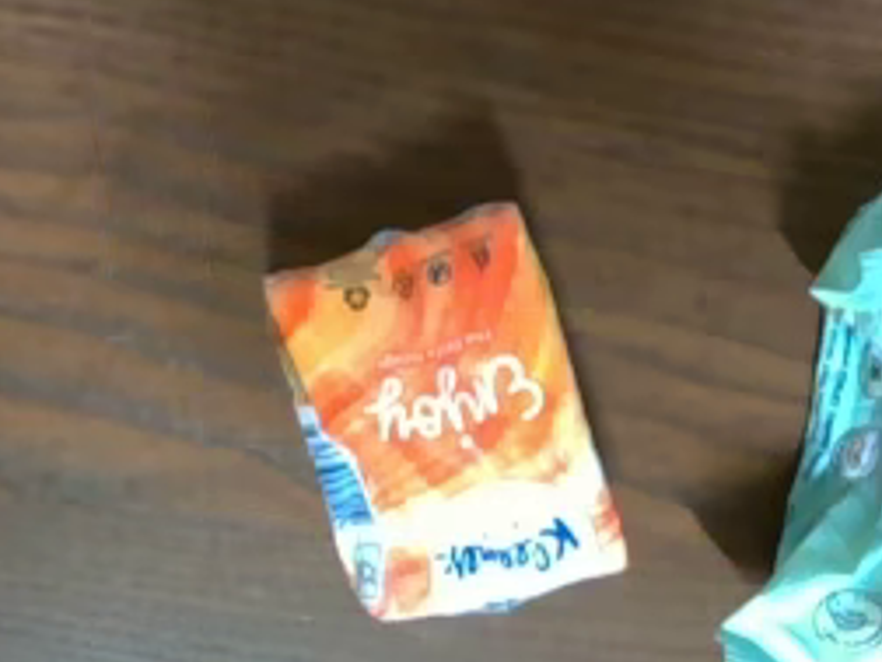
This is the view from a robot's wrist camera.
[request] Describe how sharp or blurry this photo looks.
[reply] The photo is rather soft and blurry, so the small print is hard to read.
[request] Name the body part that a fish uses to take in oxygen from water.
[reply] Its gills
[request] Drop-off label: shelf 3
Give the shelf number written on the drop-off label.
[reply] Shelf 3
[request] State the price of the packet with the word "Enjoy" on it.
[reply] I can't tell its price from the photo.
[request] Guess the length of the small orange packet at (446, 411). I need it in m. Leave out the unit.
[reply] 0.073
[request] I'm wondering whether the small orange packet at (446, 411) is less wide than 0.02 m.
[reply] No
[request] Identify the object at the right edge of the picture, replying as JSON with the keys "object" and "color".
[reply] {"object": "packet", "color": "teal"}
